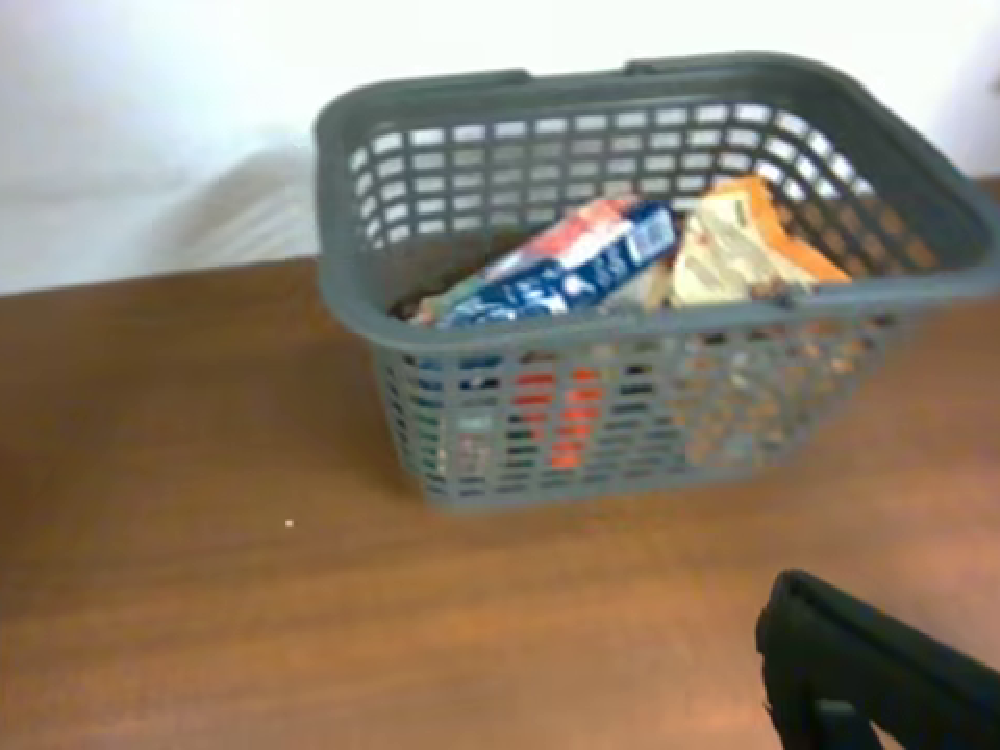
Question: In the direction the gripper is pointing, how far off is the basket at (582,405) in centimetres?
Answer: About 33.1 centimeters

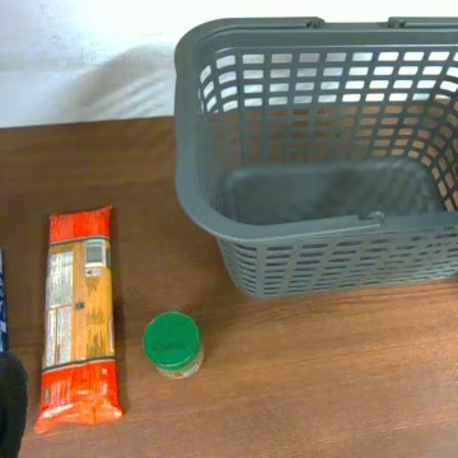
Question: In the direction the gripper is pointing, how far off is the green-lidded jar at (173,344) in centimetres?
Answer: About 30.4 centimeters

